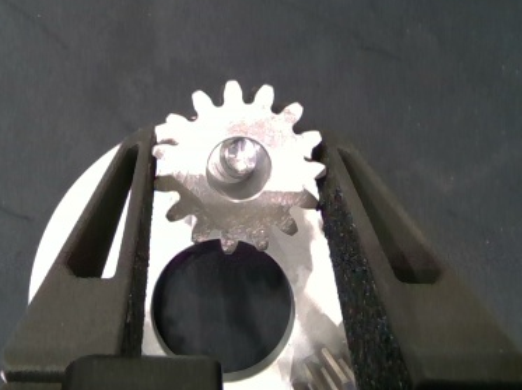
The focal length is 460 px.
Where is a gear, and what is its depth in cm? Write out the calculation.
Pixel: (238, 167)
Edges: (231, 81), (245, 241)
Span in the image = √((245 - 231)² + (241 - 81)²) = 161 px
Real span ≈ 3.8 cm
Distance from the camera = focal length × real span / span in the image = 460 × 3.8 / 161 = 10.9 cm
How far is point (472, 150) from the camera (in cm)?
16.7
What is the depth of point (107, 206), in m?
0.096
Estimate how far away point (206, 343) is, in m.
0.165
